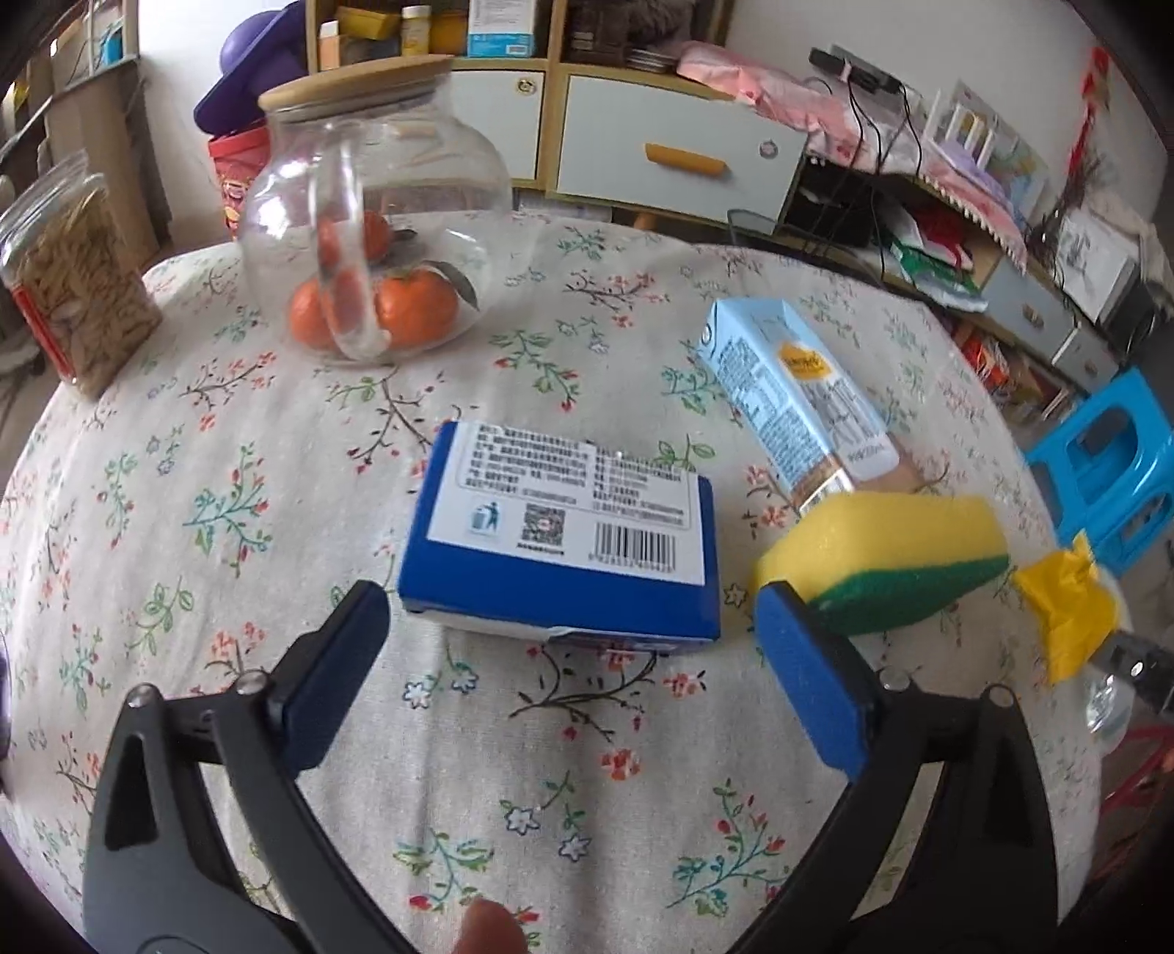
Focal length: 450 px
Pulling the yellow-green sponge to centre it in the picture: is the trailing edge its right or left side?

right

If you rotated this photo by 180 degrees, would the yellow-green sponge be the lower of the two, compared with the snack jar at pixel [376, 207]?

no

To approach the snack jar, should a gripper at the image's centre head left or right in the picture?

left

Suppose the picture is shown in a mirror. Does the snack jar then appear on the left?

no

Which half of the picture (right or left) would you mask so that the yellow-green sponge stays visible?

left

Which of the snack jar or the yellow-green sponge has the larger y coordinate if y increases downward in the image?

the yellow-green sponge

